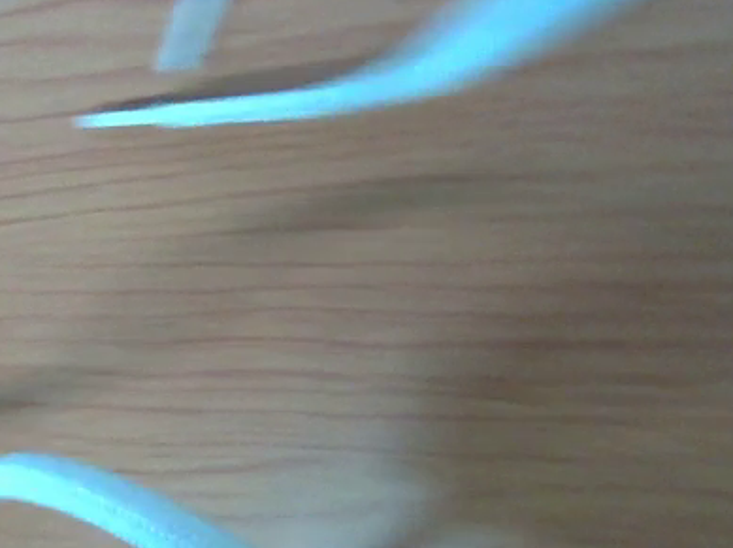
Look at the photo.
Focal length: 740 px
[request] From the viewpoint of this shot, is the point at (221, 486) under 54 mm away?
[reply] No.
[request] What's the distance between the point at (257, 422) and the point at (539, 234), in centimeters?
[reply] About 5.6 cm.
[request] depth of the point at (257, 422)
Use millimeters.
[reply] About 125 mm.
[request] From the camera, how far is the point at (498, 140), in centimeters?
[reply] About 11.0 cm.
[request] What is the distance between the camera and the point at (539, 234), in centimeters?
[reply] About 10.8 cm.
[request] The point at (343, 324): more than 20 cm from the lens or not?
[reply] No.
